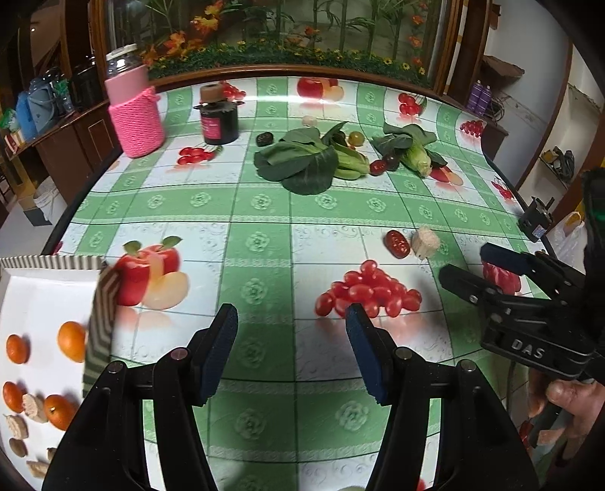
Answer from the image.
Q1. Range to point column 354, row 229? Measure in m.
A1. Roughly 0.222 m from the viewpoint.

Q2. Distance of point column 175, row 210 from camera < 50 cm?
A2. Yes

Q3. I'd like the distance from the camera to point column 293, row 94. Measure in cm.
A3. The depth is 37.7 cm.

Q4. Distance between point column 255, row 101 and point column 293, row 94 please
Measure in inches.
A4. Somewhere around 2.9 in.

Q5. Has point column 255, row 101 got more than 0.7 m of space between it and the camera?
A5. No

